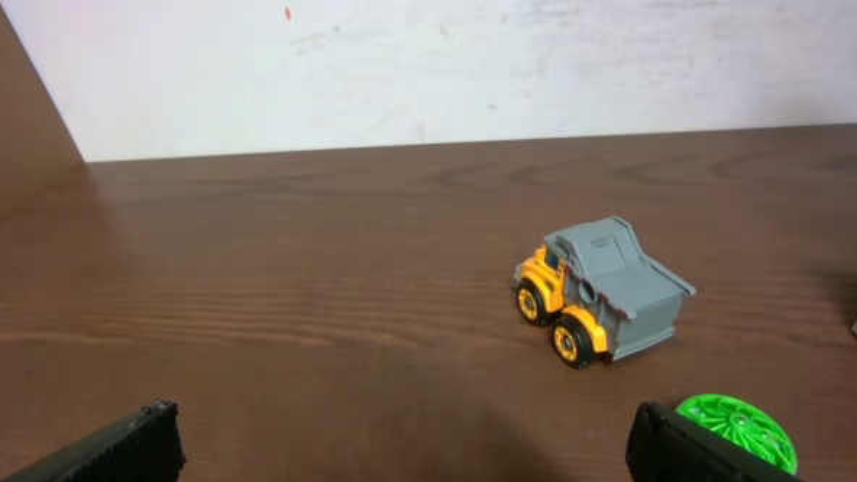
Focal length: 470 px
Prompt: Relative to my gripper, is the truck at <598, 291> on the left or the right?
Response: right

Prompt: quick check: the green disc at <730, 417> left or right of the tool tip
Response: right

Prompt: Given the gripper's current pointing direction, how far ahead of the fingertips is the truck at <598, 291> (centimetres)?
Response: 16.1 cm

Prompt: After a 16 cm push forward along its pointing axis, is the end effector still shy of the green disc at <730, 417>? (Y/N)
Response: N

